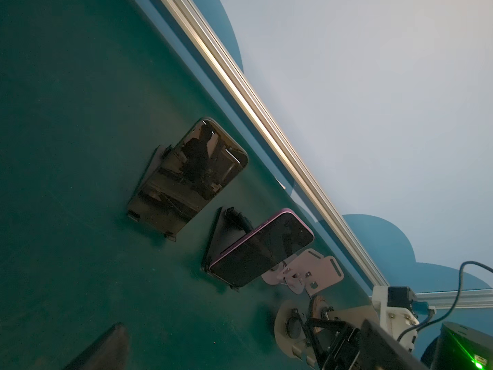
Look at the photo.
Of the pair the purple-edged phone seen at (281, 236) and the black phone stand seen at (233, 226), the one farther out is the black phone stand.
The span of the purple-edged phone seen at (281, 236) along its longest direction is 144 mm.
